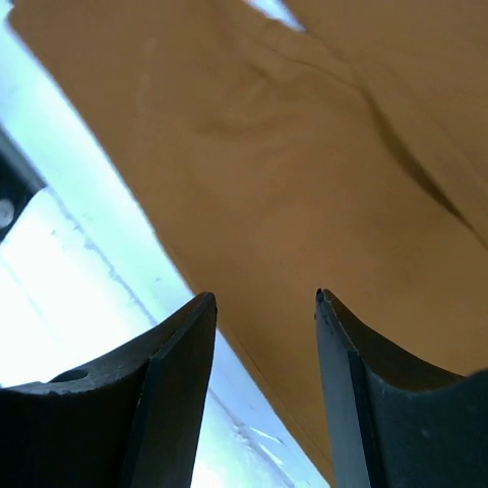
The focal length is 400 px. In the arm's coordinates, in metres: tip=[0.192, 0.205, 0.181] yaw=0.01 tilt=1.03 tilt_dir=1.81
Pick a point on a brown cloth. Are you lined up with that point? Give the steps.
Brown cloth: at (398, 157)
Spot straight below the gripper: (348, 295)
Error right in the image ≈ 0.039 m
Error up in the image ≈ 0.097 m
Image right, in the arm's axes = (cos(yaw), sin(yaw)) = (cos(0.01), sin(0.01)) = (1.000, 0.010)
Image up, in the arm's axes = (-sin(yaw), cos(yaw)) = (-0.010, 1.000)
Move = error right · image right + error up · image up = 0.039 · (1.000, 0.010) + 0.097 · (-0.010, 1.000) = (0.038, 0.097) m
Target = tip + move = (0.192, 0.205) + (0.038, 0.097) = (0.230, 0.302) m
Distance to move = √(0.038² + 0.097²) = 0.104 m
Lined up (within 0.02 m)? 0.104 ≥ 0.02, so no
